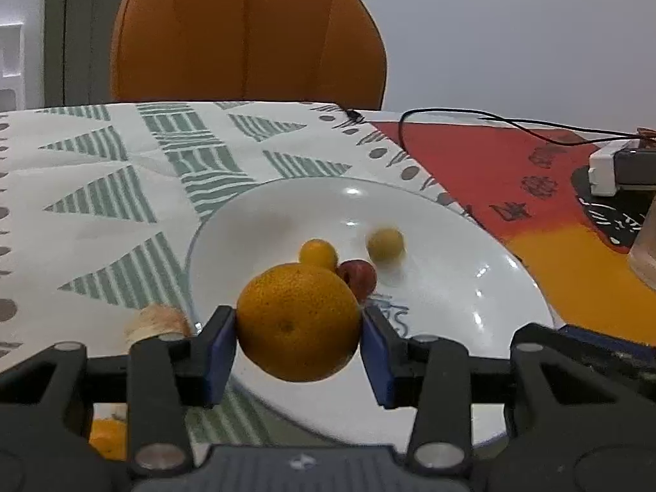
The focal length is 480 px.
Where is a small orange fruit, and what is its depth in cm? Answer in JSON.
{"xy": [299, 326], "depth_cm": 12.6}
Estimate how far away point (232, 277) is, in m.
0.251
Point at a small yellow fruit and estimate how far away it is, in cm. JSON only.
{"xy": [317, 251], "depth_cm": 27.8}
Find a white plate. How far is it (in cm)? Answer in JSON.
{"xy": [456, 286], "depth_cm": 29.5}
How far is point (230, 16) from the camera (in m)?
0.710
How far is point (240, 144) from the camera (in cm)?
41.1
